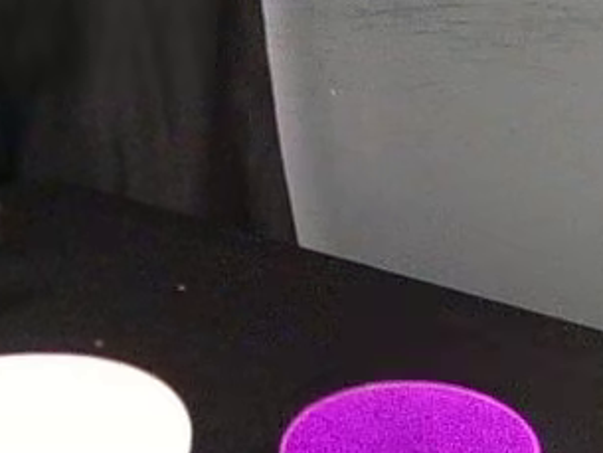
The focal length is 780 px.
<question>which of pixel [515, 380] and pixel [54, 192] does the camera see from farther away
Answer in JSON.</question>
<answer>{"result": "pixel [54, 192]"}</answer>
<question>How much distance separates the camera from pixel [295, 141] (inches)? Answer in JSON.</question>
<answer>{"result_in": 40.7}</answer>
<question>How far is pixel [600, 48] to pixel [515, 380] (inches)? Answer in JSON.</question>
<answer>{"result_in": 16.8}</answer>
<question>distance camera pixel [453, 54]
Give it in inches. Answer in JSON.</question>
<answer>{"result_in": 32.1}</answer>
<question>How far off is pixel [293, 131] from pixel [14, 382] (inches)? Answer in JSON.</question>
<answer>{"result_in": 31.2}</answer>
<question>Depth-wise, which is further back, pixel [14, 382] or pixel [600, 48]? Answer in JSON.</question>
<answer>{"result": "pixel [600, 48]"}</answer>
